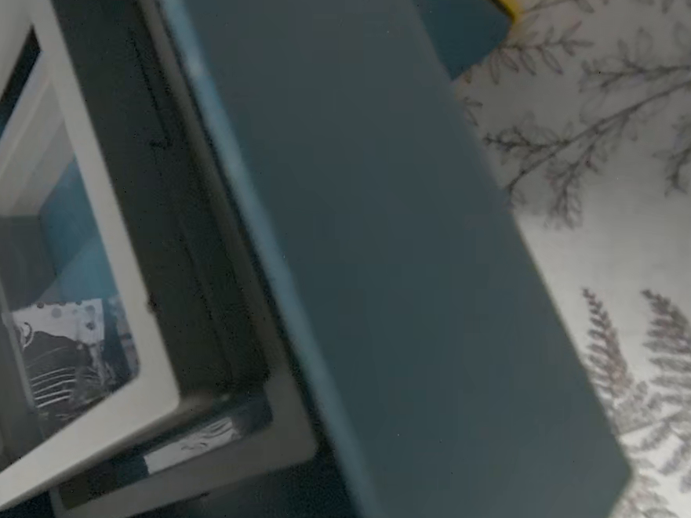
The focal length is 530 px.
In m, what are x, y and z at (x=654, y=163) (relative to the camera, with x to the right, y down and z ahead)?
(0.071, -0.020, 0.151)

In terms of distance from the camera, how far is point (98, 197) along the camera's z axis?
0.256 ft

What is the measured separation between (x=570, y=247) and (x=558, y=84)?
0.041 meters

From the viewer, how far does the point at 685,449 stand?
14.3 centimetres

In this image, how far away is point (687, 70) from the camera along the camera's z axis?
0.148 metres

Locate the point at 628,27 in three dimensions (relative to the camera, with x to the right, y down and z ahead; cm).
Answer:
(6.6, -5.1, 15.5)

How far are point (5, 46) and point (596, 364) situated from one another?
16.6 centimetres

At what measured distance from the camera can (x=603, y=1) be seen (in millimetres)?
159

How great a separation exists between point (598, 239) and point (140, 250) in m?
0.124

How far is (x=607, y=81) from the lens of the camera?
0.515ft

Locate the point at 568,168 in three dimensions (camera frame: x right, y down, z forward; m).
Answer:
(0.056, -0.021, 0.161)

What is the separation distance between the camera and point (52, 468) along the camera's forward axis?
0.318ft

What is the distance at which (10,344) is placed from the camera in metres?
0.143

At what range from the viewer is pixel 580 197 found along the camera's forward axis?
159 millimetres

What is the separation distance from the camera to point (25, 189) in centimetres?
15.0
